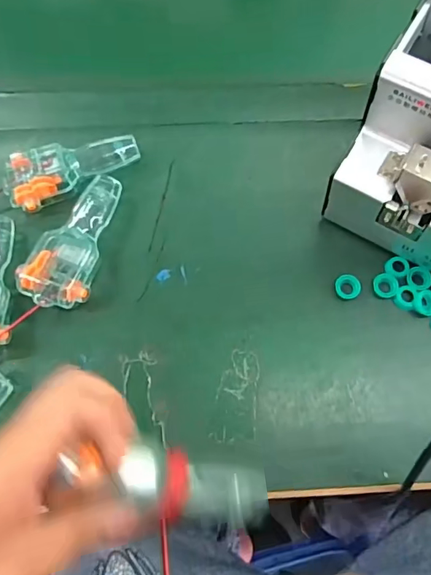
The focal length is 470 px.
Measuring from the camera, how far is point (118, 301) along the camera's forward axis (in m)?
0.427

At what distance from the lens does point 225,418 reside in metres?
0.386

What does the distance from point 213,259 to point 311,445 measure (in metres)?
0.178

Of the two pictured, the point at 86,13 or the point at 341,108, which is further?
the point at 86,13

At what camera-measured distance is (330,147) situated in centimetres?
44.7

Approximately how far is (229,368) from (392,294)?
0.514 feet

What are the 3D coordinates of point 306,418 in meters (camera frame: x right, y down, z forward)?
(0.074, 0.105, 0.382)

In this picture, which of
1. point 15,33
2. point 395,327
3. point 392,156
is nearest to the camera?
point 392,156

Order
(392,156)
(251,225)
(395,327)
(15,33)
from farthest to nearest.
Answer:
(15,33)
(251,225)
(395,327)
(392,156)

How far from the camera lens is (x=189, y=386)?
396 mm

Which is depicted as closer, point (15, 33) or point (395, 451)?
point (395, 451)

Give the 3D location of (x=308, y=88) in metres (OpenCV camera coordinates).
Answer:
(0.100, -0.214, 0.476)

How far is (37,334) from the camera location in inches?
16.81

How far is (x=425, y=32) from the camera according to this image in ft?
1.145

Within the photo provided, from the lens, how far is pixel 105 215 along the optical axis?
443 millimetres

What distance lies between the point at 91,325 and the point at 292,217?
0.674 feet

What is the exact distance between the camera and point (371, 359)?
38.8 centimetres

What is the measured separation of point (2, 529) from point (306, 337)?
0.818 ft

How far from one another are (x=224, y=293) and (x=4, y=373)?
0.187 metres

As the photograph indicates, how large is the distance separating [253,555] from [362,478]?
584mm

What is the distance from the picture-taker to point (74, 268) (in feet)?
1.341

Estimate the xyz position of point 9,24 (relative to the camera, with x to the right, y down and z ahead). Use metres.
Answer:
(-0.551, -0.714, 1.278)

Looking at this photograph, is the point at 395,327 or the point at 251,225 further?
the point at 251,225
